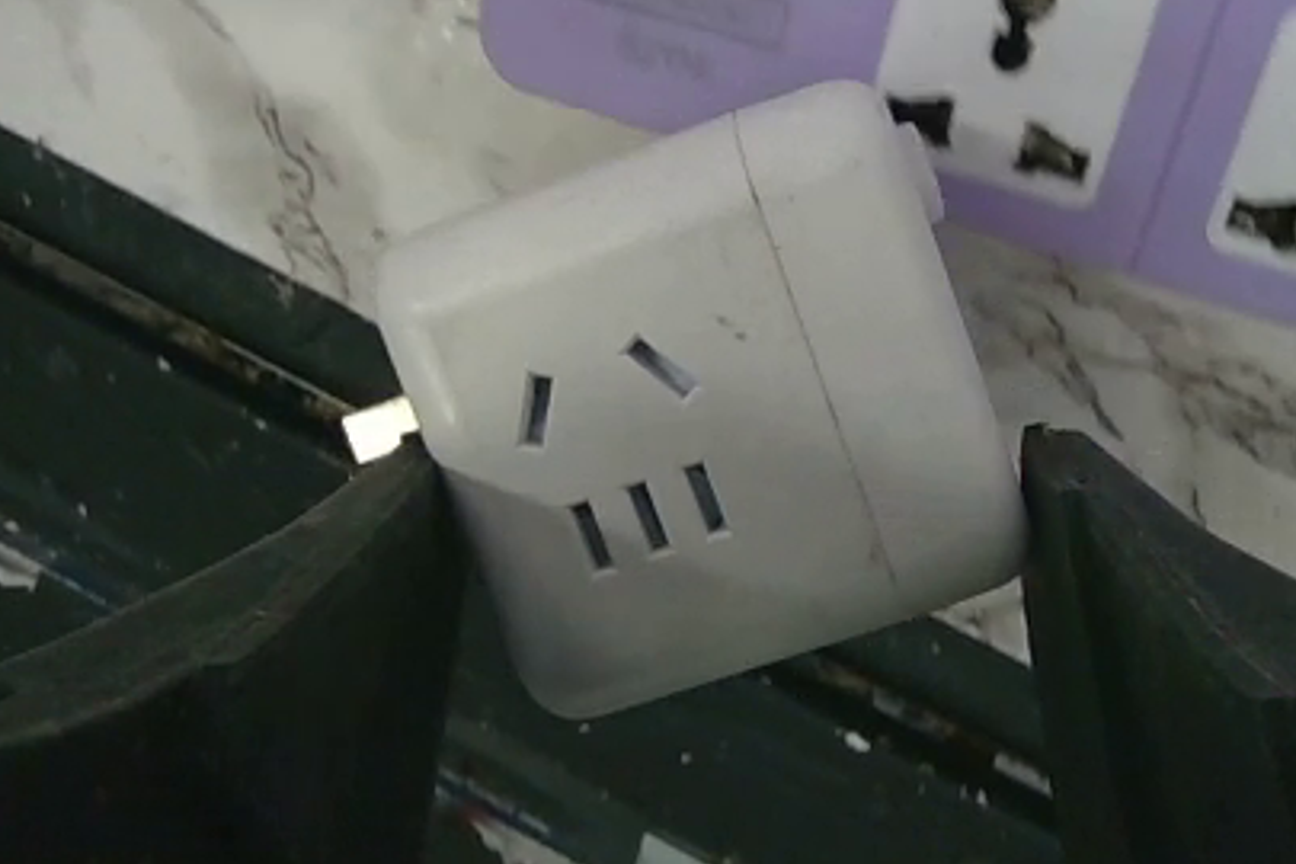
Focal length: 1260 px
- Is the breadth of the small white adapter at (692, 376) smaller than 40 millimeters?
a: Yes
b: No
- b
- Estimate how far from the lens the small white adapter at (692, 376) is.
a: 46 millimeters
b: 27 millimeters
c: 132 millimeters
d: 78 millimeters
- c
